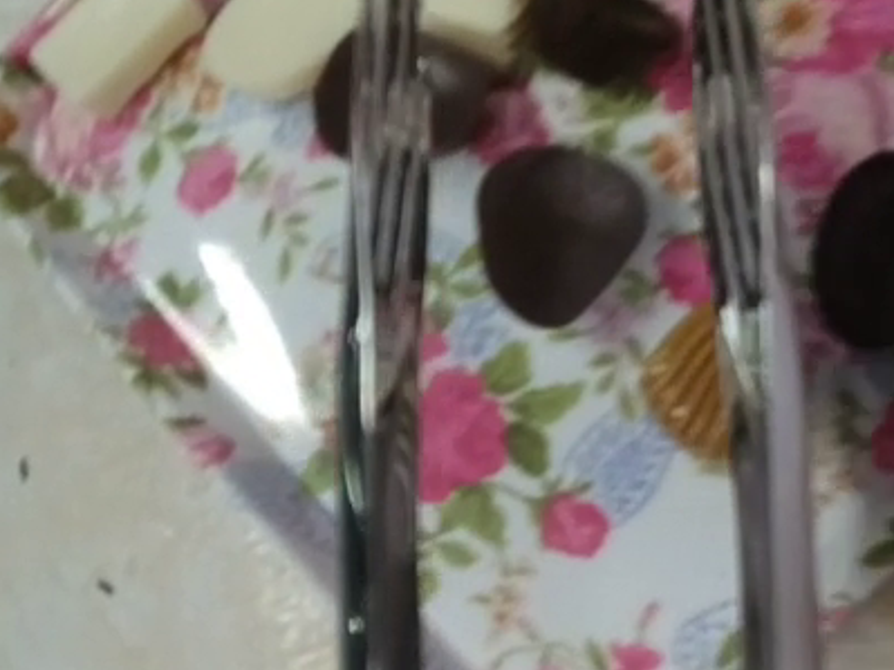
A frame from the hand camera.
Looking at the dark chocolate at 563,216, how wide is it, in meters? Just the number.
0.030
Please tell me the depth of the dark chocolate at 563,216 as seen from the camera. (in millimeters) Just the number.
198
